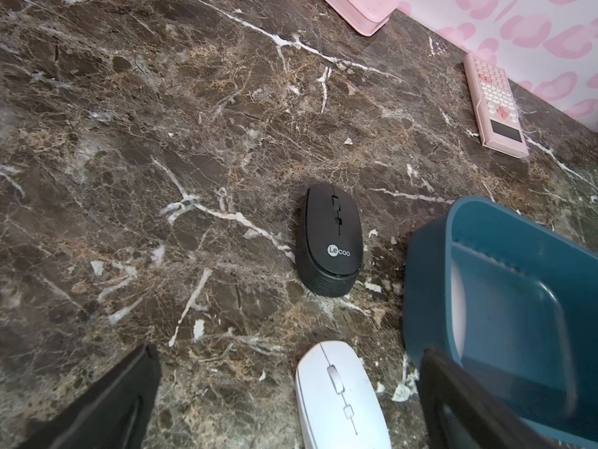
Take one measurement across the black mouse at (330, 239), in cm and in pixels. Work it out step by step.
Real size ≈ 9.5 cm
Endpoints: (326, 296), (334, 185)
Size in the image = √((334 − 326)² + (296 − 185)²) = 111 px
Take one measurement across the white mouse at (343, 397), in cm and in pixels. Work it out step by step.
Real size ≈ 5.7 cm
Endpoints: (298, 405), (374, 392)
Size in the image = √((374 − 298)² + (405 − 392)²) = 77 px
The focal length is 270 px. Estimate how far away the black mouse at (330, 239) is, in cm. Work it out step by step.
Depth = focal length × real size / size in the image = 270 × 9.5 / 111 = 23.1 cm
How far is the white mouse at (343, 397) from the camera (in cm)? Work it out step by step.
Depth = focal length × real size / size in the image = 270 × 5.7 / 77 = 20.0 cm
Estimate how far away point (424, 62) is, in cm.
41.7
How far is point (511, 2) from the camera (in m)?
0.42
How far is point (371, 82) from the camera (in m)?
0.36
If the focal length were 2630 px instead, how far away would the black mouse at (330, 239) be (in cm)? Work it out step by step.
Depth = focal length × real size / size in the image = 2630 × 9.5 / 111 = 225.1 cm
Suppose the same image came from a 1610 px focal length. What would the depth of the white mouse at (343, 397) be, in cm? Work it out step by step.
Depth = focal length × real size / size in the image = 1610 × 5.7 / 77 = 119.2 cm
